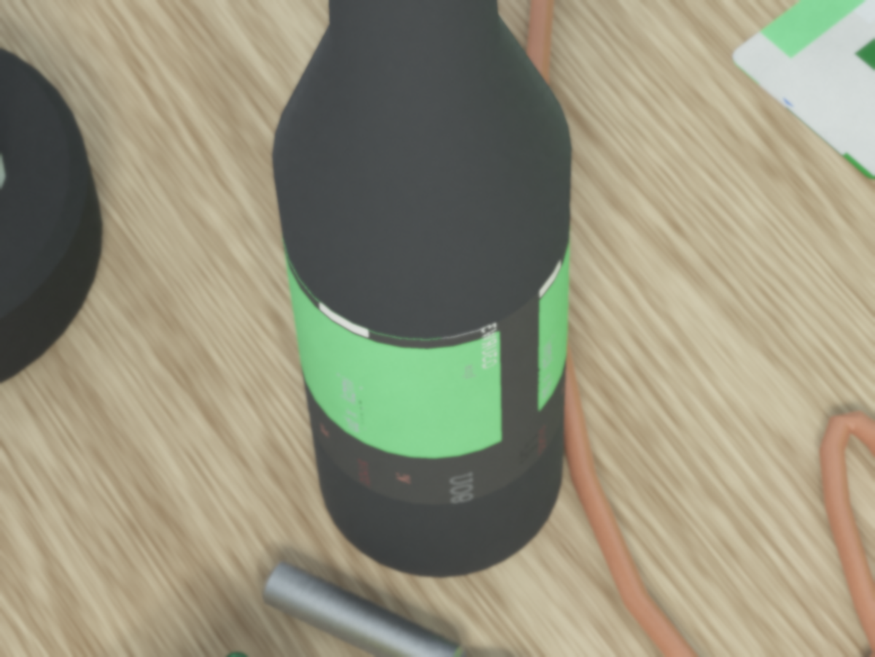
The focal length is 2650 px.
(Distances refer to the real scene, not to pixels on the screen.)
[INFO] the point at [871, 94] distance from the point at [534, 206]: 21.1 cm
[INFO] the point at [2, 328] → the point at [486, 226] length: 17.5 cm
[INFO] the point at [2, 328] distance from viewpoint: 63.9 cm
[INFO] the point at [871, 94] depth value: 69.8 cm
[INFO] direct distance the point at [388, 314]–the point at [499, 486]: 8.5 cm
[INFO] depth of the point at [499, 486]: 59.8 cm
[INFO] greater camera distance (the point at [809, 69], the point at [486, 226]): the point at [809, 69]
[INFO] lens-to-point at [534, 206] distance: 51.4 cm
